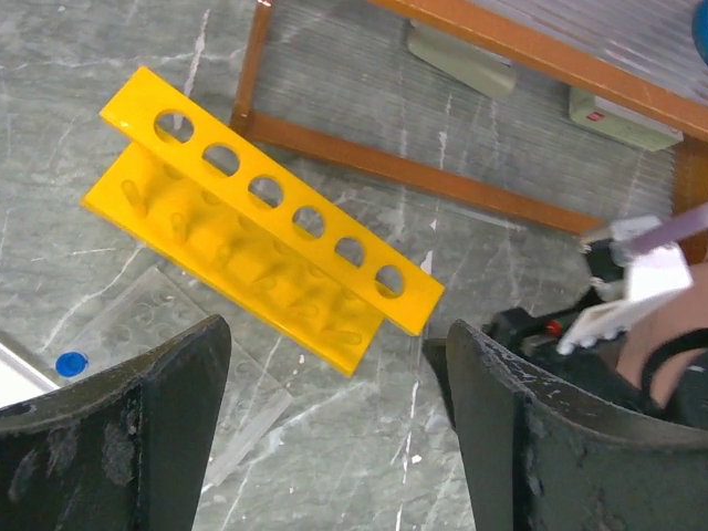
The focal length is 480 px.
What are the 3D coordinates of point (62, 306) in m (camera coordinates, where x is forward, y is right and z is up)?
(0.324, -0.198, -0.028)

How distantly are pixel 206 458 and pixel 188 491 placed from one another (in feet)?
0.05

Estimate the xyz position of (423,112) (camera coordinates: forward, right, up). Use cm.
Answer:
(43.7, 6.4, 14.0)

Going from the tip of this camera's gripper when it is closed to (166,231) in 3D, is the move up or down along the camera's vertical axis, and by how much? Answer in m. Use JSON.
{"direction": "up", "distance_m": 0.042}

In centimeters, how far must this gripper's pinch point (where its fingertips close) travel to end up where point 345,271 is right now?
15.1

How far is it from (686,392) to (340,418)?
24.8cm

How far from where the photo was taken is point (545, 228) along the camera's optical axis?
1.539ft

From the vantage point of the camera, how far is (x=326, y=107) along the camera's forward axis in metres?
0.41

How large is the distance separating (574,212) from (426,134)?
0.16 m

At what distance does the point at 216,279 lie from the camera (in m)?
0.35

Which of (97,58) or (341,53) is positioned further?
(341,53)

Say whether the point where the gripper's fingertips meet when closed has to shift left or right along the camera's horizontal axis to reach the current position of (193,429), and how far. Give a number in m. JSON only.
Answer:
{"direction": "left", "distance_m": 0.034}

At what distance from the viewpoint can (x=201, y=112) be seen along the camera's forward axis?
0.28 metres

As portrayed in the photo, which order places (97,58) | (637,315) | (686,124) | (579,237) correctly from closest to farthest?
(637,315)
(686,124)
(97,58)
(579,237)

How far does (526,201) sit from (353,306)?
19.0 cm

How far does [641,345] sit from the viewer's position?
0.45 meters

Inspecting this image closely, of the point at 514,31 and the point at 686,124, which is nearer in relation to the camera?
the point at 514,31

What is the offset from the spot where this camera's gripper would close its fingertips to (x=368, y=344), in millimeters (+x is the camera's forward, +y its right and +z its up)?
(229, 17, -44)

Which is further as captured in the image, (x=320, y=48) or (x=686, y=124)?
(x=320, y=48)

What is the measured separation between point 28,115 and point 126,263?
0.402 feet

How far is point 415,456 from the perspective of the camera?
39.4 cm

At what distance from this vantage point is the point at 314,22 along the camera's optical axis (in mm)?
412

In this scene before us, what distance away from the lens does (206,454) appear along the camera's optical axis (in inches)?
4.97

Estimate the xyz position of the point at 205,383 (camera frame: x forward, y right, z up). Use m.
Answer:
(0.125, -0.039, -0.031)

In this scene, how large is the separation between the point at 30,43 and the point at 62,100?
0.04 metres

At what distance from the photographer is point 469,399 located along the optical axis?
118 mm

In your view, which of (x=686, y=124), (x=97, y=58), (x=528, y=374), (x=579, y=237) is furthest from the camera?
(x=579, y=237)
